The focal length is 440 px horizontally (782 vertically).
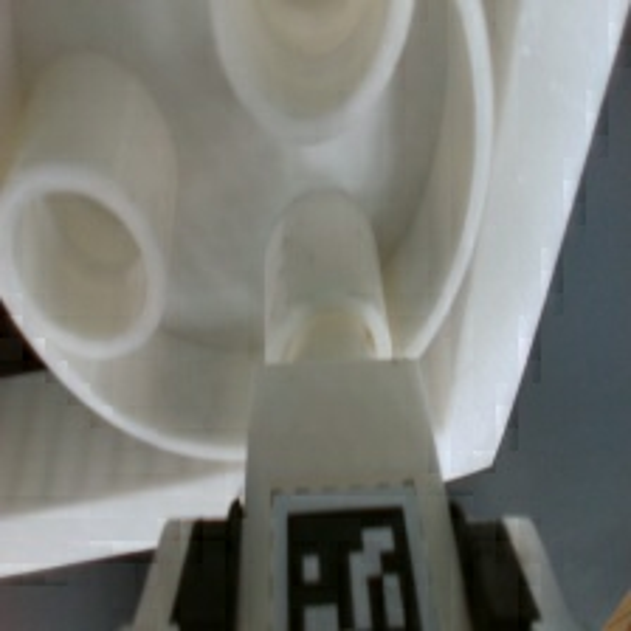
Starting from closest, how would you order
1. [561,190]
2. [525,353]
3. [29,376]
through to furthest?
[561,190] → [525,353] → [29,376]

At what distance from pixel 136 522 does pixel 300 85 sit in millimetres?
96

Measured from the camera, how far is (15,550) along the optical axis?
137mm

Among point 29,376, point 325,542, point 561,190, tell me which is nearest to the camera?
point 325,542

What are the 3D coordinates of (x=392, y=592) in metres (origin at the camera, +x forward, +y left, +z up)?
(0.066, -0.011, -0.024)

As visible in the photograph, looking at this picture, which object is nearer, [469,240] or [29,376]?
[469,240]

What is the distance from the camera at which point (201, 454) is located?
0.128m

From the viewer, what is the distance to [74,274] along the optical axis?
0.344 feet

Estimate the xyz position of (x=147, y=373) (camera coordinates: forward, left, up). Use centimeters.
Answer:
(12.4, 4.8, -1.0)

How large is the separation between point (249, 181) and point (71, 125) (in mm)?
40

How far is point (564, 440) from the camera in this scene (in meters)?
0.205

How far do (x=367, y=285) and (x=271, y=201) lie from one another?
1.23 inches

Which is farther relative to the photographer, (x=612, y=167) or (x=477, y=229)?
(x=612, y=167)

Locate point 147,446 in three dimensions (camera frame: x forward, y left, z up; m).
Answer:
(0.136, 0.052, -0.023)

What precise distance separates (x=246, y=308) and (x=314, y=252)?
3.6 cm

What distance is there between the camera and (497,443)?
0.140 metres

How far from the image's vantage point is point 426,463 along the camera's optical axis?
0.248 feet

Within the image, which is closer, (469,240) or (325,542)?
(325,542)

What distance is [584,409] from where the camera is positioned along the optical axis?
0.640 ft

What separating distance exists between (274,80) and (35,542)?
0.114m

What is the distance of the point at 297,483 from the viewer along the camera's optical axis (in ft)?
0.241

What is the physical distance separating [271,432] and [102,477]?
0.081 m

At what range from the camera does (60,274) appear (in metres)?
0.102
